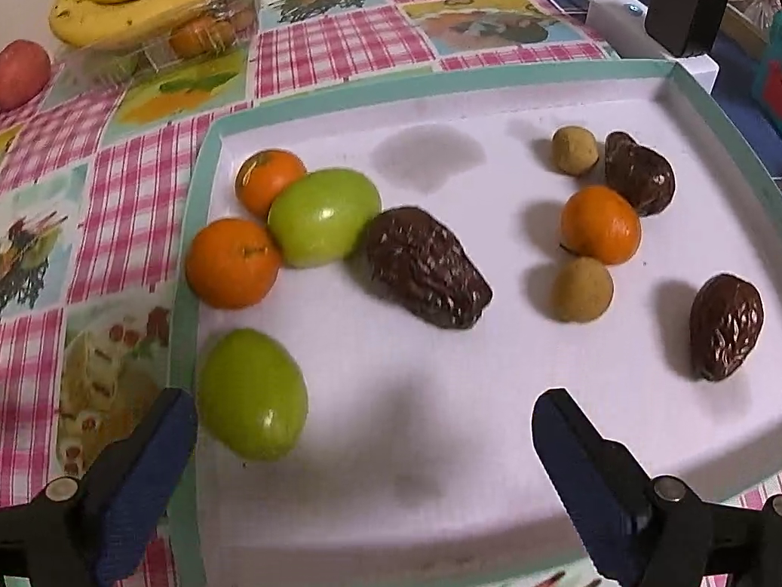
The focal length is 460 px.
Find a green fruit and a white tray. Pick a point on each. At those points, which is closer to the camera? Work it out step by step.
Green fruit: at (319, 217), depth ≈ 18.4 cm
White tray: at (411, 483), depth ≈ 15.1 cm
Depths: 15.1 < 18.4
Answer: white tray
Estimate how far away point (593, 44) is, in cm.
27.0
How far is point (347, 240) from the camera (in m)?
0.19
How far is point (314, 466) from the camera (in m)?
0.16
